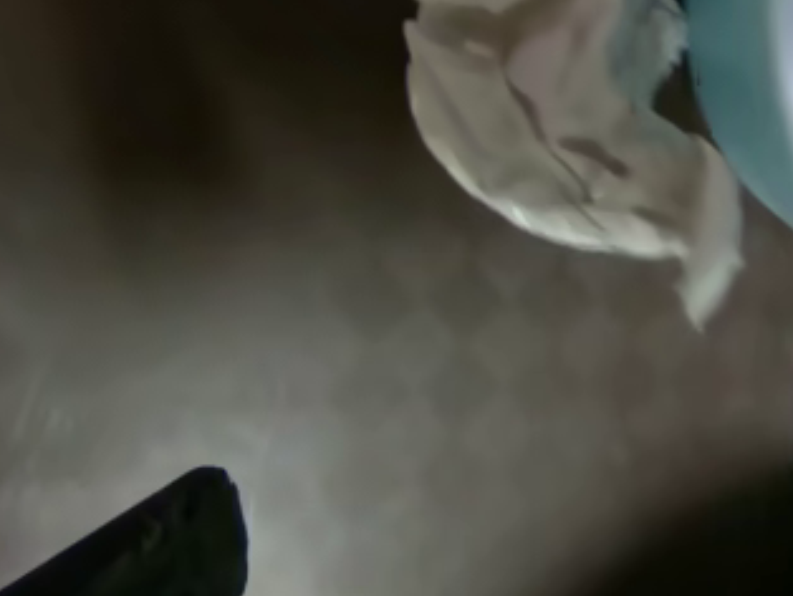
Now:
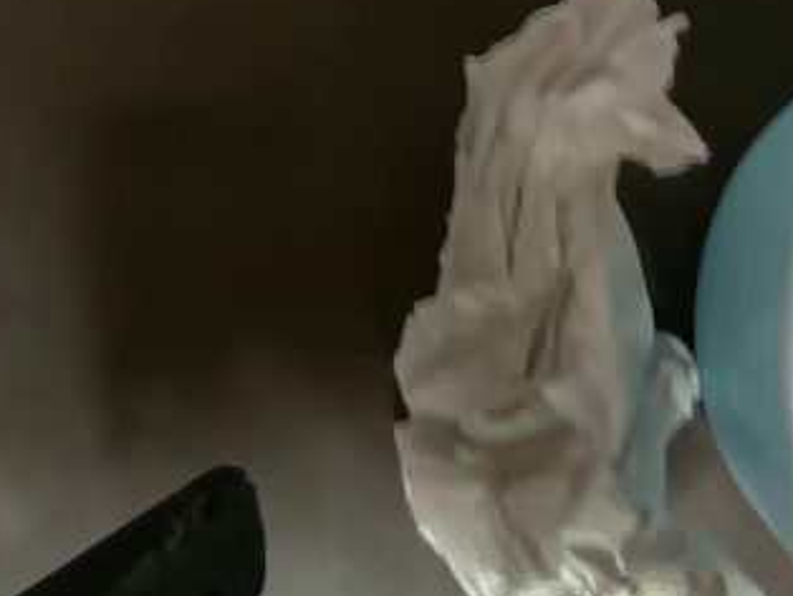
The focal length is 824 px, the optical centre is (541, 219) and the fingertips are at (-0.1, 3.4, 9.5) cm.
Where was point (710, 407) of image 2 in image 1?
[697, 63]
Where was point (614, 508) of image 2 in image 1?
[608, 87]
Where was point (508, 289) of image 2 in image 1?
out of view
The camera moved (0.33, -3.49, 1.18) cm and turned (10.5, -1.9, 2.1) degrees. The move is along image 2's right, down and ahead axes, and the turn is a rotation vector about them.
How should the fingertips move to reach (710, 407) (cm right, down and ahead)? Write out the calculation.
In image 1: (697, 63)
Lens distortion: small
Without the rotation = (697, 63) rotated by (-10.5, 1.9, -2.1) degrees = (719, 209)
Parallax in y = 209 - 407 = -198 px
Pixels from centre = 209 - 219 = -10 px
Depth = (focal length * move down - pixels from centre * move ahead) / parallax = (824 * (-3.49) - (-10) * 1.18) / (-198) = (-2875.76 - (-11.8)) / (-198) = -2863.96 / (-198) = 14.5 cm
Right of the camera = (x - centre x) * depth / focal length = (710 - 541) * 14.5 / 824 = 3.0 cm
Down from the camera = (y - centre y) * depth / focal length = (407 - 219) * 14.5 / 824 = 3.3 cm
Offset = (right, down, depth) - fingertips = (3.0, 3.3, 14.5) - (-0.1, 3.4, 9.5) = (3.1, -0.1, 5.0) cm
If I closed now, would that point be between the fingertips? no
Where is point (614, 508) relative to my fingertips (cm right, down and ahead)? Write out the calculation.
In image 1: (608, 87)
Lens distortion: small
Without the rotation = (608, 87) rotated by (-10.5, 1.9, -2.1) degrees = (633, 236)
Parallax in y = 236 - 508 = -272 px
Pixels from centre = 236 - 219 = 17 px
Depth = (focal length * move down - pixels from centre * move ahead) / parallax = (824 * (-3.49) - 17 * 1.18) / (-272) = (-2875.76 - 20.06) / (-272) = -2895.82 / (-272) = 10.6 cm
Right of the camera = (x - centre x) * depth / focal length = (614 - 541) * 10.6 / 824 = 0.9 cm
Down from the camera = (y - centre y) * depth / focal length = (508 - 219) * 10.6 / 824 = 3.7 cm
Offset = (right, down, depth) - fingertips = (0.9, 3.7, 10.6) - (-0.1, 3.4, 9.5) = (1.0, 0.3, 1.1) cm
If I closed now, would that point be between the fingertips? maybe
